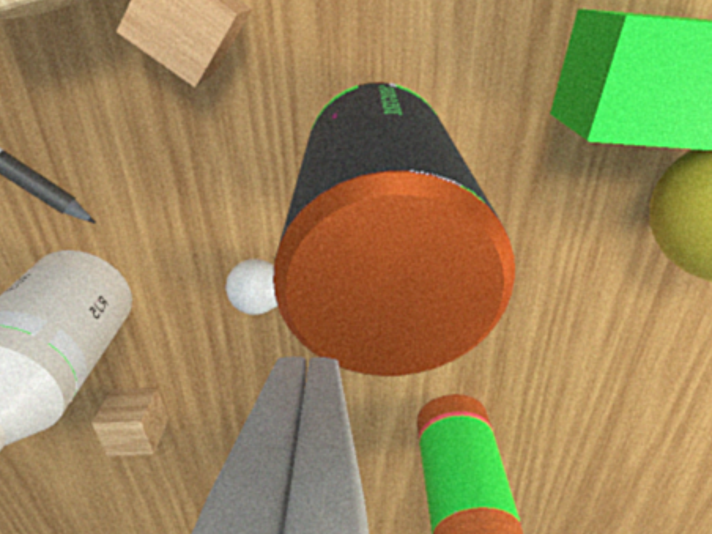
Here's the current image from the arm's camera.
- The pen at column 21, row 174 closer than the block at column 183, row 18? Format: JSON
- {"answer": false}
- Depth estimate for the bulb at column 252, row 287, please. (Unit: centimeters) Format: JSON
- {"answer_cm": 24.2}
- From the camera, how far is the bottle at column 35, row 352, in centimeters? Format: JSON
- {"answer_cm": 20.5}
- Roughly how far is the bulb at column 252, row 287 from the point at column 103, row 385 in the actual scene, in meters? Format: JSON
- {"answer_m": 0.145}
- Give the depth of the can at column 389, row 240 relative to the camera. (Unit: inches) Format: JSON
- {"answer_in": 4.8}
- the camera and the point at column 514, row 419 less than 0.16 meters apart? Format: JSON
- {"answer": false}
